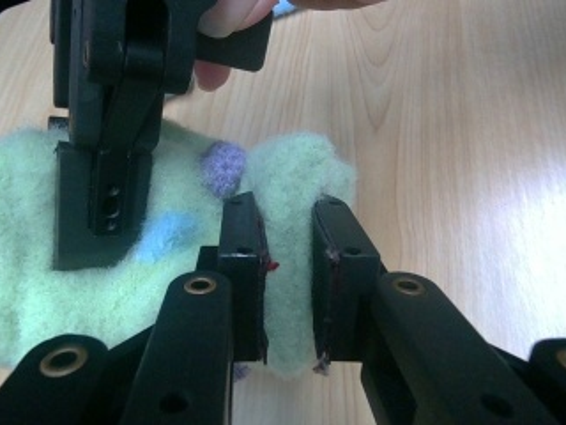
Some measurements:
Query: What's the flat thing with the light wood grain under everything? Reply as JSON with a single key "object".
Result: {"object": "table"}
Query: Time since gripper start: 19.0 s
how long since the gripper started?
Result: 19.0 s
Query: In this image, is the spot at 13,257 over 55 mm away from the camera?
Result: yes
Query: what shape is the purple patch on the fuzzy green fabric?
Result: Roughly round, like a dot
Query: Is the point at 492,324 less than 200 mm out from the lens?
Result: yes
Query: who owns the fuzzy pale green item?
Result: I can't tell who owns it from the photo.
